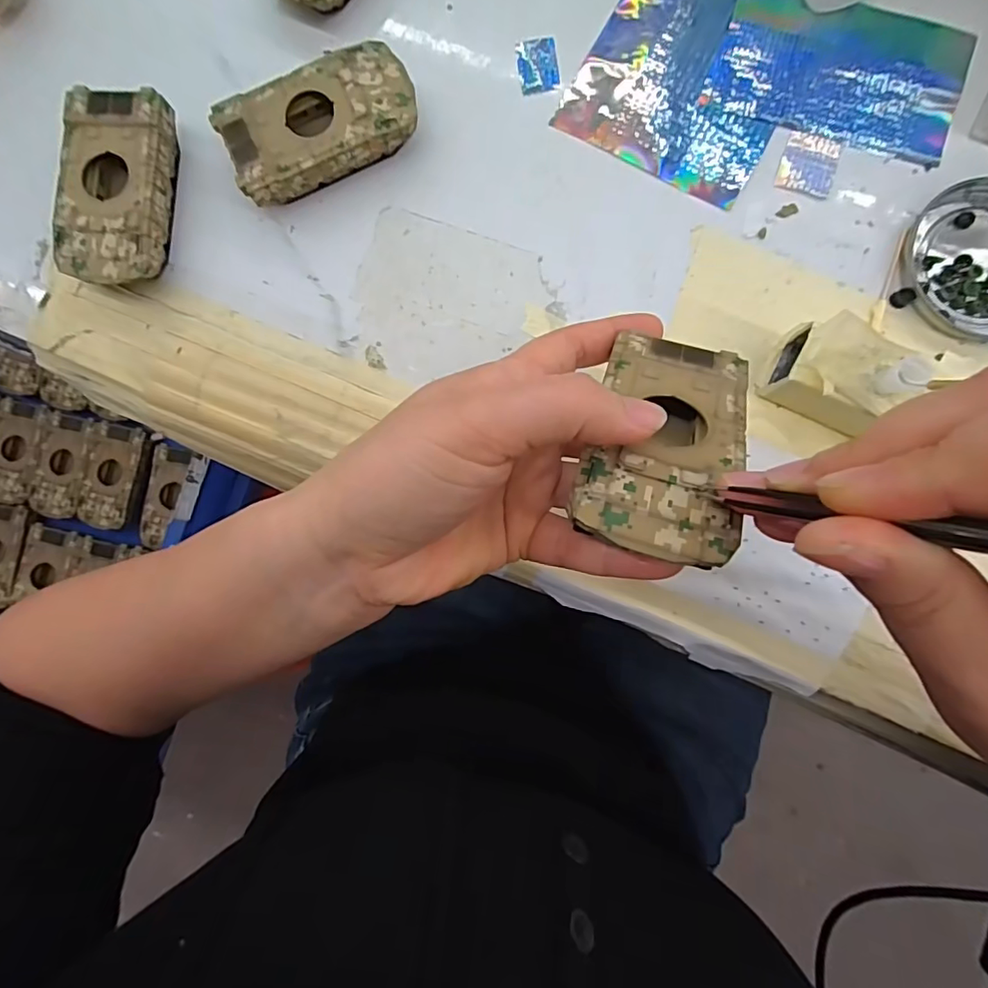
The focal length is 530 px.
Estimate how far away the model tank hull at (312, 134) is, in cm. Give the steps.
Endpoints: (232, 163), (412, 81)
True size ≈ 10.3 cm
Size in pixels = √((412 - 232)² + (163 - 81)²) = 198 px
Distance = focal length · true size / size in pixels = 530 · 10.3 / 198 = 27.6 cm
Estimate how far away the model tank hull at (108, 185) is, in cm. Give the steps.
Endpoints: (125, 91), (106, 285)
True size ≈ 10.3 cm
Size in pixels = √((125 - 106)² + (285 - 91)²) = 195 px
Distance = focal length · true size / size in pixels = 530 · 10.3 / 195 = 28.0 cm
